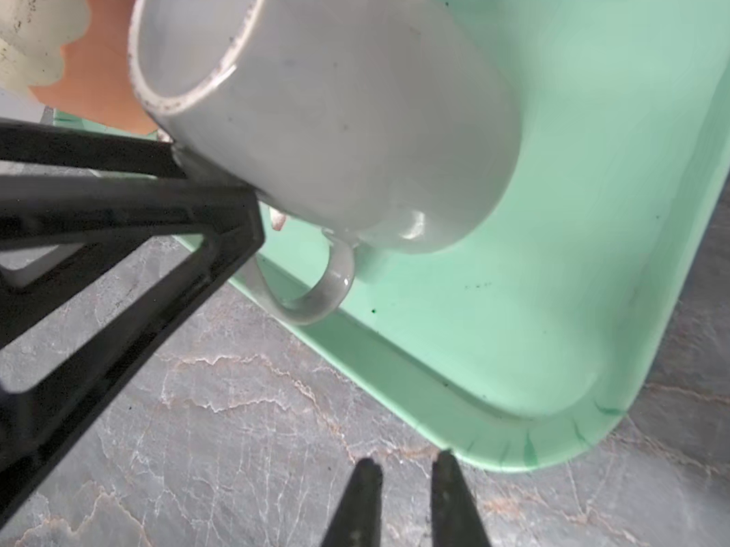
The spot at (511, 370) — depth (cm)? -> 15.3 centimeters
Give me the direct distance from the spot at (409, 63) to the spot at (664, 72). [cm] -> 8.4 centimeters
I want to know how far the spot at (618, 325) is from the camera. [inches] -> 5.3 inches
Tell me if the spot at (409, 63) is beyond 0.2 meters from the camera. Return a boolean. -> false
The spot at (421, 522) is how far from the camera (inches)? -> 6.8 inches
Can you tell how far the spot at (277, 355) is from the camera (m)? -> 0.226 meters
